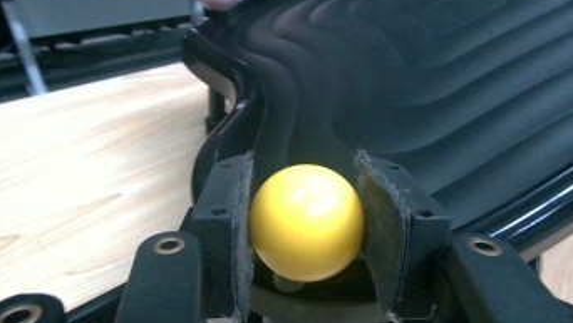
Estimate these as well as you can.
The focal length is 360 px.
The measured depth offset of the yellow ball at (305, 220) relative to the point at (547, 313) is 1.0 inches.
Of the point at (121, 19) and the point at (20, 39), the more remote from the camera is the point at (121, 19).
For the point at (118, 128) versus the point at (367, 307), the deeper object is the point at (118, 128).
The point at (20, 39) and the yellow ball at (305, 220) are 64.7 inches apart.
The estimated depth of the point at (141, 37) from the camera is 80.1 inches.
